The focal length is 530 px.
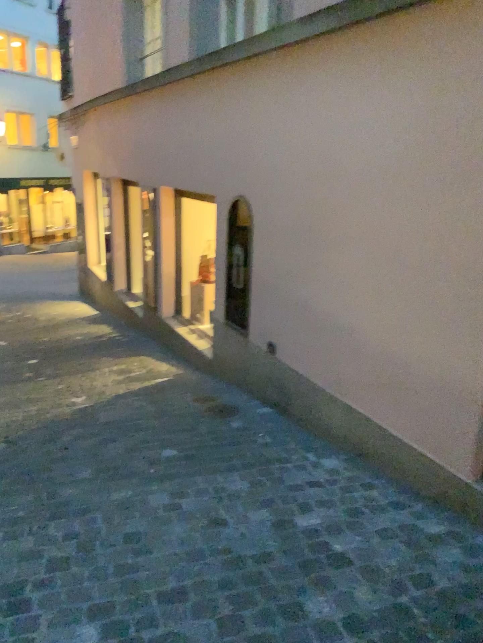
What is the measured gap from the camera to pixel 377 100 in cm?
269

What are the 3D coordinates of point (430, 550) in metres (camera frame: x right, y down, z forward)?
(0.76, 0.94, 2.13)

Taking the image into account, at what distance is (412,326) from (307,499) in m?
0.98

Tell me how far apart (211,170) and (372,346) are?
2.56m

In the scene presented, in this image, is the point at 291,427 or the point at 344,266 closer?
the point at 344,266

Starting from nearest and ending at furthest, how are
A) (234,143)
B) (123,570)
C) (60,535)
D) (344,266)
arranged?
1. (123,570)
2. (60,535)
3. (344,266)
4. (234,143)

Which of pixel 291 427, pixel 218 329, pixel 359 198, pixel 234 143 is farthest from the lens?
pixel 218 329

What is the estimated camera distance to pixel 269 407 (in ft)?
12.9

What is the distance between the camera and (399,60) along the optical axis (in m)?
2.54

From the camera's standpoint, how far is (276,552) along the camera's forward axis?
84.4 inches

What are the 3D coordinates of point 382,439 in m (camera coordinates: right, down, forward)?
(0.77, 0.68, 2.90)

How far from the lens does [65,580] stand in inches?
79.4

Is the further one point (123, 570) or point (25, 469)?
point (25, 469)

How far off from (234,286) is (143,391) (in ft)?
3.77

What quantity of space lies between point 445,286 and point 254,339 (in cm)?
206

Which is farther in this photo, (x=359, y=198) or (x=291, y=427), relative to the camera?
(x=291, y=427)

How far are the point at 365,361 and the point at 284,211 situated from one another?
1222 mm

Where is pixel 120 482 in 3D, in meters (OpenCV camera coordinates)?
(-0.63, 0.88, 2.79)

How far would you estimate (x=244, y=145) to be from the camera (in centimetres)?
411

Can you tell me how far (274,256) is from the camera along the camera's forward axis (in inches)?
150

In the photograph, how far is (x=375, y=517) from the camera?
2381 millimetres

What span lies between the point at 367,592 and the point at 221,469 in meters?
1.17

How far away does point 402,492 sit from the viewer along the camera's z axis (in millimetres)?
2607
